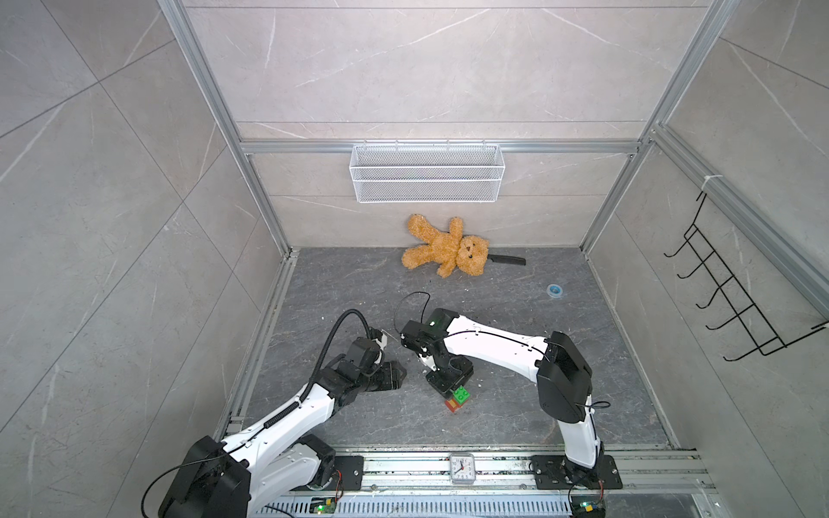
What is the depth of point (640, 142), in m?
0.930
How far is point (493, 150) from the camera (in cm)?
93.5
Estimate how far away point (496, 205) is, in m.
1.133
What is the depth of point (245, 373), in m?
0.965
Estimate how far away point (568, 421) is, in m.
0.516
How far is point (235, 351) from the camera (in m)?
0.962
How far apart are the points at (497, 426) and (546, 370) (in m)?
0.425
